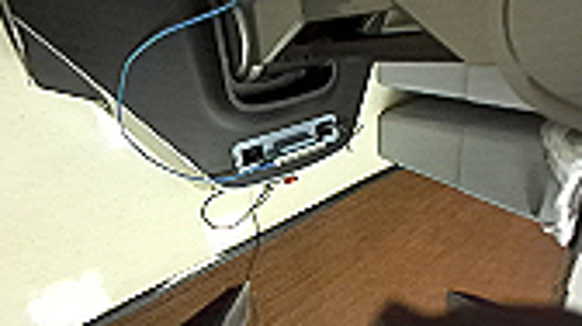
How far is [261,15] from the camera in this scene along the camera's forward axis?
38.2cm

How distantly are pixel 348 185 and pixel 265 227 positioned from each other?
373 millimetres

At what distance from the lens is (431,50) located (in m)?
0.25

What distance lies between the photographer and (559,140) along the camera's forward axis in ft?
2.40

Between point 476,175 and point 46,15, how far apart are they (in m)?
1.02

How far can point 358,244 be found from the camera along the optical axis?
4.351 feet

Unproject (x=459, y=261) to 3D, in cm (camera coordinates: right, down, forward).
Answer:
(103.3, 60.7, 192.9)

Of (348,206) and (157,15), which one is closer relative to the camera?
(157,15)

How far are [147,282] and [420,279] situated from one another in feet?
4.70

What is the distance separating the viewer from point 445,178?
1009mm

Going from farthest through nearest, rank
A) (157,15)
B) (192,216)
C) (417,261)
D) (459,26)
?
(417,261)
(192,216)
(157,15)
(459,26)

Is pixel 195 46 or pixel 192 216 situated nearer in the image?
pixel 195 46

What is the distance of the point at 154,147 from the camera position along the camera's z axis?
0.49 meters

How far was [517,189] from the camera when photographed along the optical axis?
0.83 meters

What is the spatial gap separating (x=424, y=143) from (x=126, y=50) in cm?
91.4

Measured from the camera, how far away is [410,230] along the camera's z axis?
152.2 centimetres

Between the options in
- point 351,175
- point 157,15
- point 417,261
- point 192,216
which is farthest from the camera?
point 417,261

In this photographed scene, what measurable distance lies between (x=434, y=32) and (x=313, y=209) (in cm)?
95.9

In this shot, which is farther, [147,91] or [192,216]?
[192,216]

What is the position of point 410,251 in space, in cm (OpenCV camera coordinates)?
(60.0, 44.4, 157.6)

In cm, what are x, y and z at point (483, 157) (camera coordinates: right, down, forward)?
(54.6, -1.5, 89.1)

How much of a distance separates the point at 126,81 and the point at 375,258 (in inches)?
50.97

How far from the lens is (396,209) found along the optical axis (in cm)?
141.2
